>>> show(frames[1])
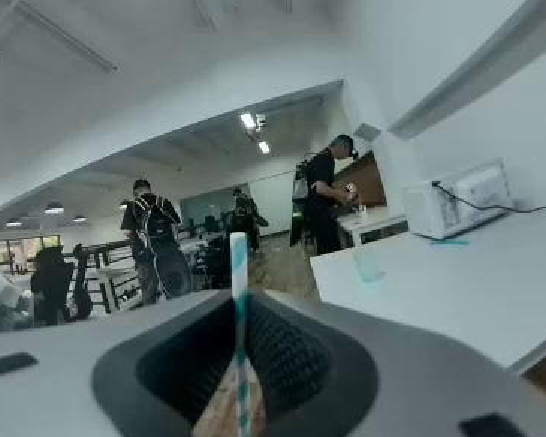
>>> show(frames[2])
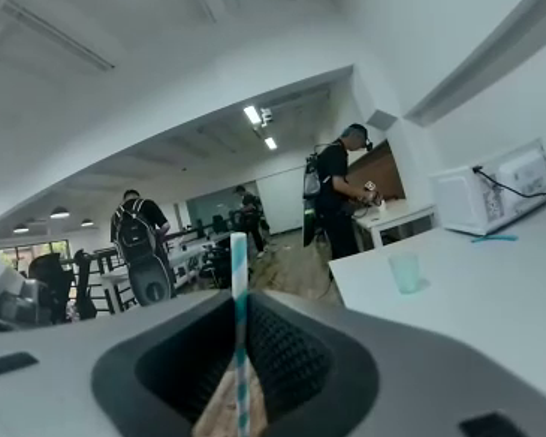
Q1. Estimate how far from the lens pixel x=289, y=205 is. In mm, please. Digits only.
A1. 5039

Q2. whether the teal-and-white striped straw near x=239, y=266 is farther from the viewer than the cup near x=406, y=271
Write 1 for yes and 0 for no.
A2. 0

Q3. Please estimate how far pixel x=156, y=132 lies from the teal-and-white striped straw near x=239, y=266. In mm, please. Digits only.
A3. 2544

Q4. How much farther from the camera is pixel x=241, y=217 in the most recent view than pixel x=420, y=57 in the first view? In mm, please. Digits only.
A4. 2535

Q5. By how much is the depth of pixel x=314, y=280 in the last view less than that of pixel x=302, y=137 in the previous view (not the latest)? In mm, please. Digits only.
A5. 2019

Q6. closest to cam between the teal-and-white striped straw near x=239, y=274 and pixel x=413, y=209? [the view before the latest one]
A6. teal-and-white striped straw near x=239, y=274

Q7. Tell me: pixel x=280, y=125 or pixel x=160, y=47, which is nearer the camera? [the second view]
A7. pixel x=160, y=47

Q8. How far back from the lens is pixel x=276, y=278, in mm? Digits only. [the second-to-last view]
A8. 3449

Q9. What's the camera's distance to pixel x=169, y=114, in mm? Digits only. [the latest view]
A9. 2082

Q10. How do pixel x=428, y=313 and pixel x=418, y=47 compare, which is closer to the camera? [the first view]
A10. pixel x=428, y=313

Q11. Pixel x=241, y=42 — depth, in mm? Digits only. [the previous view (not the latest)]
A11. 2068

